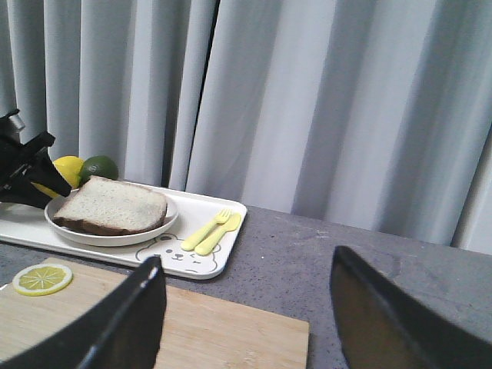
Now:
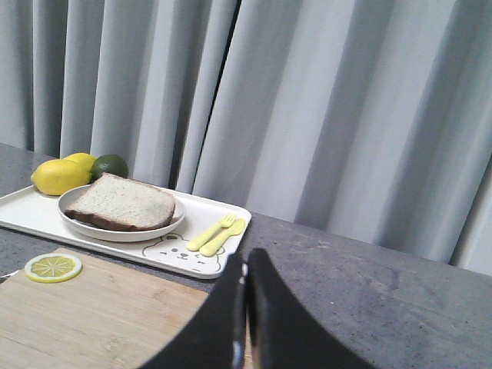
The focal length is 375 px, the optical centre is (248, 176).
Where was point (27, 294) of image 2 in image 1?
[15, 309]
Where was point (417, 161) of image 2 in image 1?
[412, 143]
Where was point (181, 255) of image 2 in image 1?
[176, 256]
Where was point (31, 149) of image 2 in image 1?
hidden
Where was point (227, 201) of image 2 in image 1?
[221, 196]
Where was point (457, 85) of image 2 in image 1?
[448, 63]
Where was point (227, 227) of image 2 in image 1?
[222, 223]
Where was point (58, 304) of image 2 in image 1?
[48, 318]
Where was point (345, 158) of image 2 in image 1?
[339, 145]
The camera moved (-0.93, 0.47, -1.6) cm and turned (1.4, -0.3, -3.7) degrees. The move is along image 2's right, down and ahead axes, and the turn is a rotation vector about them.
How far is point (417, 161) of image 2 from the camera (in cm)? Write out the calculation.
In image 1: (412, 143)
Lens distortion: small
Corrected for the turn = (412, 143) rotated by (-1.4, 0.3, 3.7) degrees = (416, 163)
Disparity in y = 163 − 161 = 2 px, too small to triangulate
Estimated depth ≈ 71.1 cm
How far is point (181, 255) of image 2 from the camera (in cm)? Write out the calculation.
In image 1: (176, 256)
Lens distortion: small
Corrected for the turn = (176, 256) rotated by (-1.4, 0.3, 3.7) degrees = (172, 261)
Disparity in x = 172 − 181 = -9 px, too small to triangulate
Estimated depth ≈ 55.2 cm
